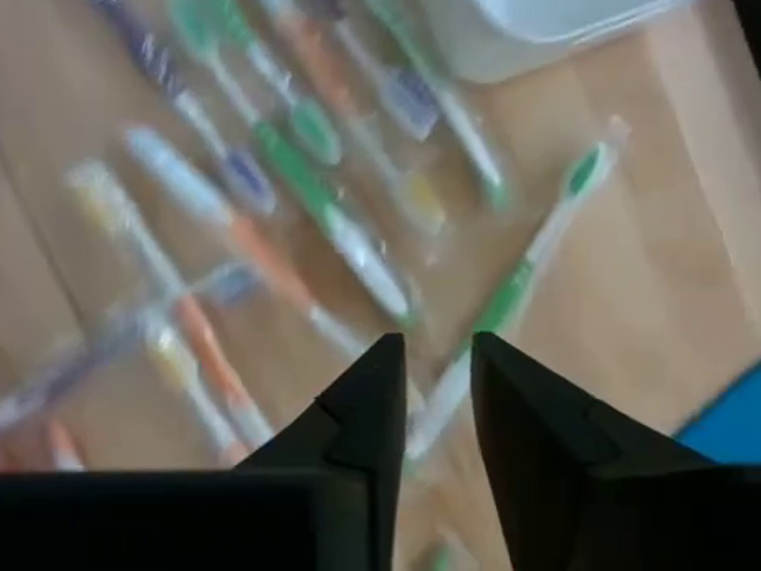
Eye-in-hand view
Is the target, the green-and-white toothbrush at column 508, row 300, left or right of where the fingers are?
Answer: Right
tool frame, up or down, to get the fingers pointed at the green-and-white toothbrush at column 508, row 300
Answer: Down
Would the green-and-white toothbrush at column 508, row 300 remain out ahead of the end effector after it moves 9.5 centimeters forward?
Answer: Yes
